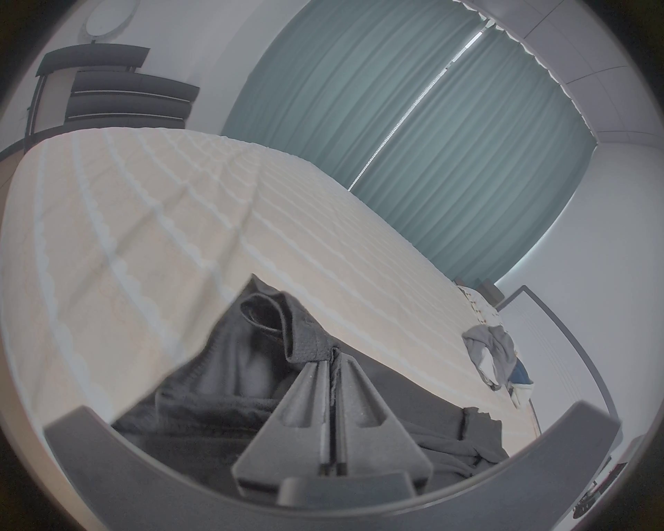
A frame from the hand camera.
- line length pixel [408, 219] to pixel [291, 151] (meters): 1.22
- line length pixel [449, 168] to pixel [439, 261] (meters): 0.82
- line length pixel [413, 368] to pixel [390, 169] (meters): 1.48
- pixel [449, 168] depth (meters): 1.18
- farther item, pixel [413, 368] vs pixel [439, 261]: pixel [439, 261]
